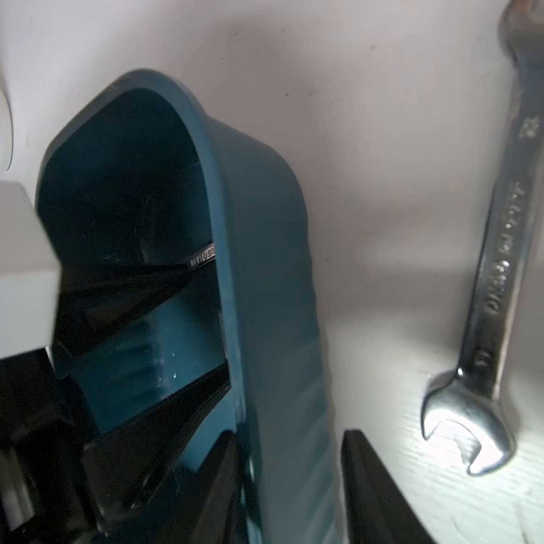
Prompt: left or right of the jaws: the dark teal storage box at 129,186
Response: That's left.

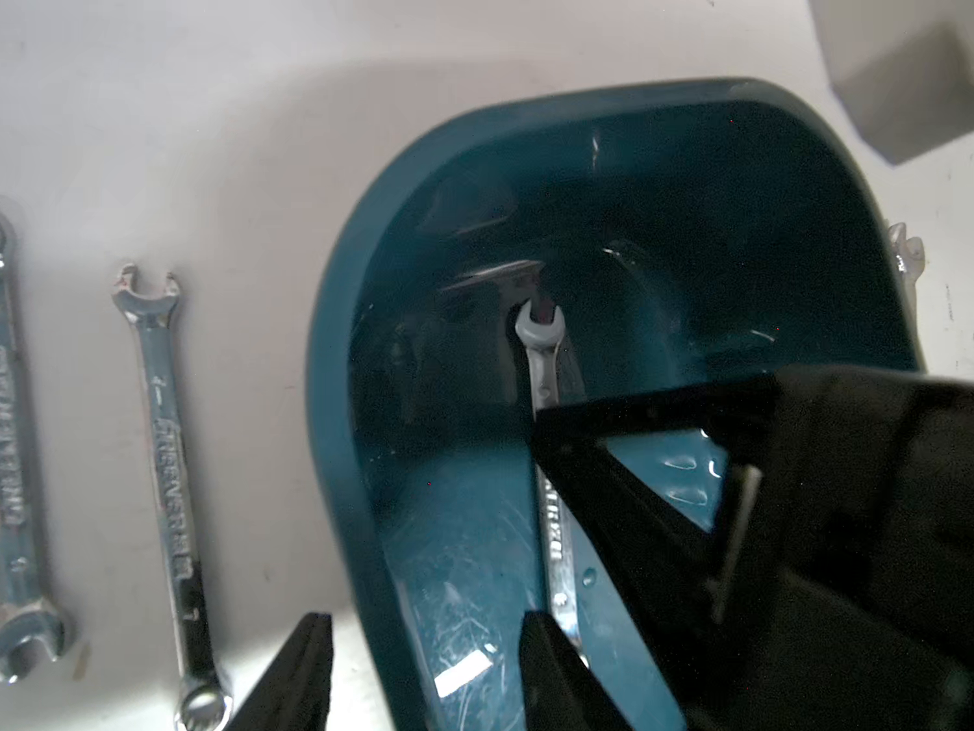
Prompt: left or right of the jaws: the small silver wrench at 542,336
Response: That's right.

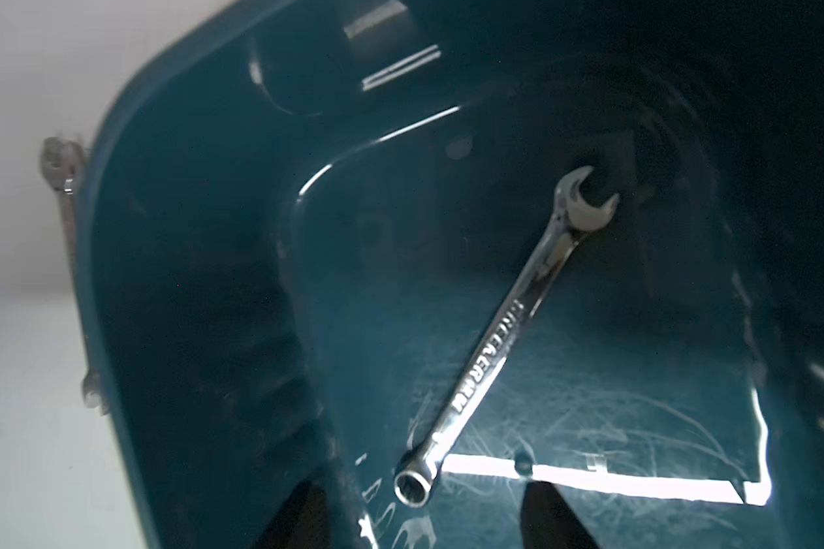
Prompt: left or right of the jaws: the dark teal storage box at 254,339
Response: That's left.

